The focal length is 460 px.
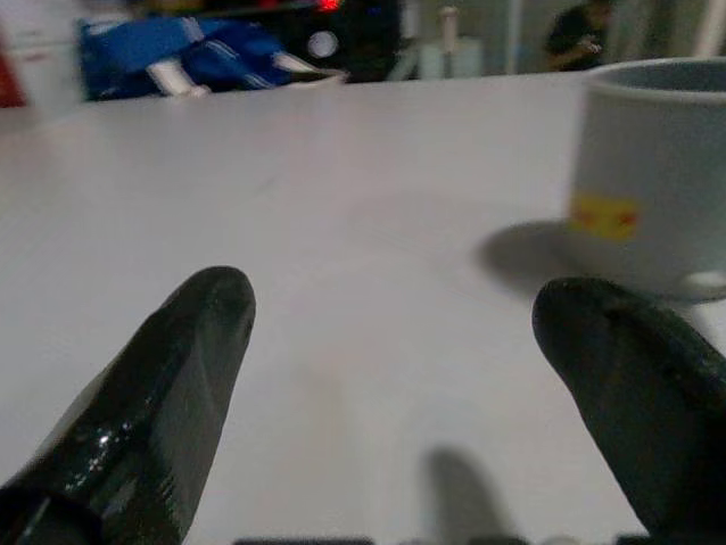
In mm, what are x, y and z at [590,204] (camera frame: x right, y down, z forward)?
(99, -30, 197)

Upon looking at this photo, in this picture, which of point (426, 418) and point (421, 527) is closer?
point (421, 527)

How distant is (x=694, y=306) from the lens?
0.568 ft

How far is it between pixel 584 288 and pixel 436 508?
65mm

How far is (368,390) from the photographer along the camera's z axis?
0.15 meters

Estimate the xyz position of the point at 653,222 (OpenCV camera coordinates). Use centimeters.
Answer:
(11.3, -1.9, 17.7)

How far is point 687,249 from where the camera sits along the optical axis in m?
0.17

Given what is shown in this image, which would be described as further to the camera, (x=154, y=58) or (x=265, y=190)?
(x=154, y=58)

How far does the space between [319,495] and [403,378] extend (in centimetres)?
4.7

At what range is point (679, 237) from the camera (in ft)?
0.57

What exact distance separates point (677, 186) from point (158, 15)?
1.14 metres

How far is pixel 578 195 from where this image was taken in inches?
8.04

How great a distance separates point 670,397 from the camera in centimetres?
6.6

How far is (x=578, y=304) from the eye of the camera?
0.288 feet

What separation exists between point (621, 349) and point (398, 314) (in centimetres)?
10.8

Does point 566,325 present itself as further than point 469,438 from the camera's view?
No

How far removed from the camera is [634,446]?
0.07m
